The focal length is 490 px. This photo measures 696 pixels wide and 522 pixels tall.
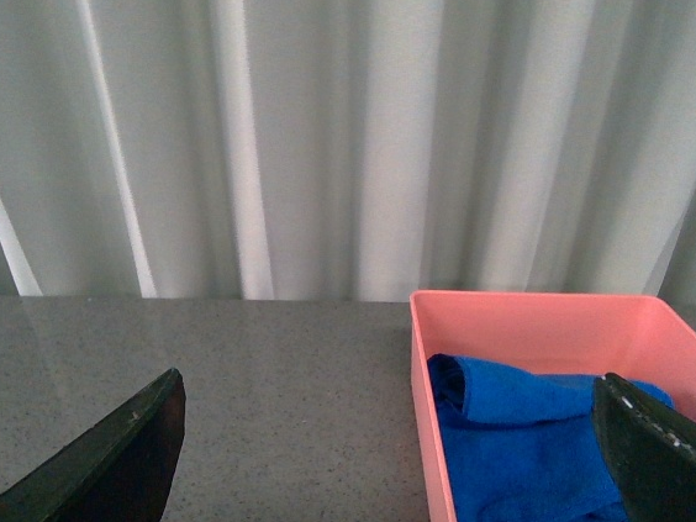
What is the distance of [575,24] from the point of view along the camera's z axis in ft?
1.631

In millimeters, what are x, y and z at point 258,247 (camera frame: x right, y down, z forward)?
(-116, -17, 638)

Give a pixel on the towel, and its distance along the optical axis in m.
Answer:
(518, 449), 0.404 m

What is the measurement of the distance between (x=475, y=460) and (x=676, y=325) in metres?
0.238

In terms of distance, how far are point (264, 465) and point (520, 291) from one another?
1.322 ft

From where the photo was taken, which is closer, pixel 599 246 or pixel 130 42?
pixel 130 42

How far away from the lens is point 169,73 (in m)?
0.558

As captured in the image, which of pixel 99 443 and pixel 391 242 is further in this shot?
pixel 391 242

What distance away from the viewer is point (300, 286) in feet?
2.218

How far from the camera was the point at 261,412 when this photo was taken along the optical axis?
1.601 feet

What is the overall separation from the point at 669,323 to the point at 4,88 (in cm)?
75.0

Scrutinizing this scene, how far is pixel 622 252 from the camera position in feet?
2.085

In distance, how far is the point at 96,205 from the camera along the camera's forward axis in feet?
2.126

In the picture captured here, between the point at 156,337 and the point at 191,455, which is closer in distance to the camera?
the point at 191,455

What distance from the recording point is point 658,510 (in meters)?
0.081

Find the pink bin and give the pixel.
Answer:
[525, 314]

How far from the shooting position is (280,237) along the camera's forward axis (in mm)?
629

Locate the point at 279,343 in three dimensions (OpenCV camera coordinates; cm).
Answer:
(-8.3, 10.0, 59.1)

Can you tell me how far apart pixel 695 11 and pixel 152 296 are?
717mm
